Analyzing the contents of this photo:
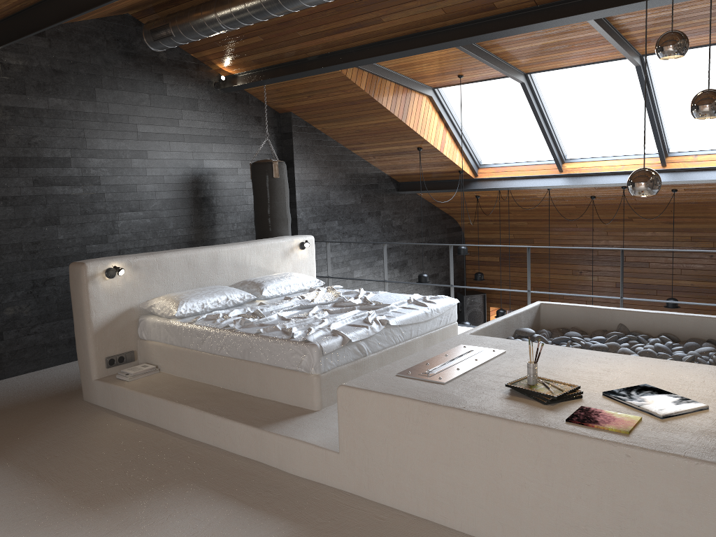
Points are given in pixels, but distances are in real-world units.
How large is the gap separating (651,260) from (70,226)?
28.0ft

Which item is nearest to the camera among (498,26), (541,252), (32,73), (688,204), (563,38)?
(498,26)

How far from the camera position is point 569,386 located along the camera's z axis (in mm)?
2914

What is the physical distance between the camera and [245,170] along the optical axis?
25.8 ft

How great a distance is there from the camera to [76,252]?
613cm

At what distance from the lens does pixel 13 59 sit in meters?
5.58

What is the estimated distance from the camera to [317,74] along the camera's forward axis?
6.65 m

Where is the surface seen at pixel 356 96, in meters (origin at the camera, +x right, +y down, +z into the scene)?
(-0.02, -2.03, 7.39)

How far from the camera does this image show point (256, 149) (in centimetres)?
801

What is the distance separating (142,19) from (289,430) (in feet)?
16.4

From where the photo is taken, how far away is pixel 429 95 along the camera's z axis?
8.20m

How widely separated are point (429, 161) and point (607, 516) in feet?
23.2

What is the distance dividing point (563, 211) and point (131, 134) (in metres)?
6.75

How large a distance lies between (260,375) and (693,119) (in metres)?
6.05

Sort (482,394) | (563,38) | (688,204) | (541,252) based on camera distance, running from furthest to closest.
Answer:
(541,252)
(688,204)
(563,38)
(482,394)

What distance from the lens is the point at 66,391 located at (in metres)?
5.18

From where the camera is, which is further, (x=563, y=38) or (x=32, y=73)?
(x=563, y=38)

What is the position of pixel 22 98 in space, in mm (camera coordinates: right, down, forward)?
(-3061, -1542, 5660)

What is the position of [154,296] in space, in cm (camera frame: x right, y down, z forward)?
(-170, 24, 517)

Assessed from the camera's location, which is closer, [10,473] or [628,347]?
[10,473]

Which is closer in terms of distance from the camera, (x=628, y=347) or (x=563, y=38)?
(x=628, y=347)

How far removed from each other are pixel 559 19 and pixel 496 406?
138 inches

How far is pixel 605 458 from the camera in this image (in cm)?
237
